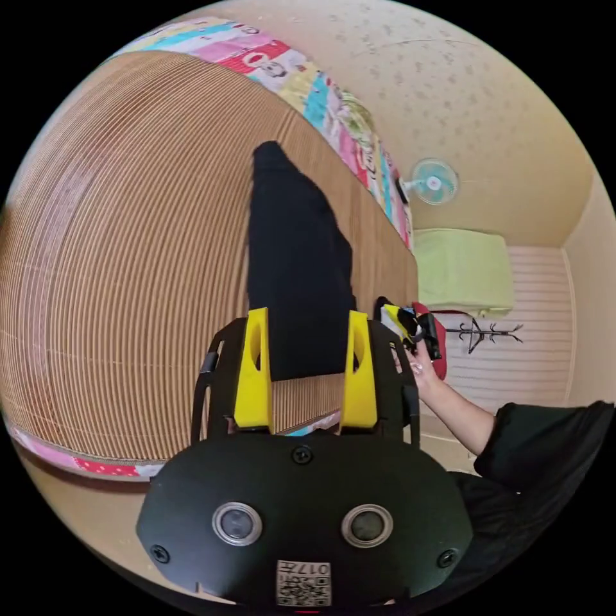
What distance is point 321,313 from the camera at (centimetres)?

38.1 centimetres

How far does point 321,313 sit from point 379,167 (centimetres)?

110.3 centimetres

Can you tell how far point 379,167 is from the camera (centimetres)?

85.8 centimetres

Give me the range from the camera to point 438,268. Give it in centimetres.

186.6 centimetres

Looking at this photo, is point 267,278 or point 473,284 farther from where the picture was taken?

Point 473,284

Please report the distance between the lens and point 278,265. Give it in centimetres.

30.9 centimetres

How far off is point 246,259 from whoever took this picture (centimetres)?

27.1 centimetres

